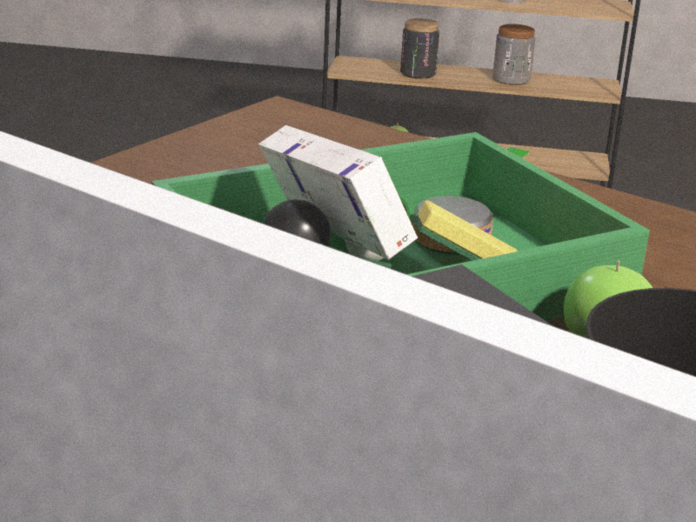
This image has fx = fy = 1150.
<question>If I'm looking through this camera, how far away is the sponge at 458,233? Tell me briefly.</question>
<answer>Maybe 43.9 inches.</answer>
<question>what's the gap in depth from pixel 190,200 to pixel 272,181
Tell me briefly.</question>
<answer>32.8 inches farther.</answer>
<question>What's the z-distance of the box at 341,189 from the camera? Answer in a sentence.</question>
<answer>That's 40.4 inches.</answer>
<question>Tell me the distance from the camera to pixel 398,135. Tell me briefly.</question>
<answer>Estimated at 61.3 inches.</answer>
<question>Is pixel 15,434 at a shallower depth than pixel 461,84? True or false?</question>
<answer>True</answer>
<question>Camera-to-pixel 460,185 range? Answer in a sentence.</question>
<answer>It's roughly 53.6 inches from the lens.</answer>
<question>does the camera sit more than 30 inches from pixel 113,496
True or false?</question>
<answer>False</answer>
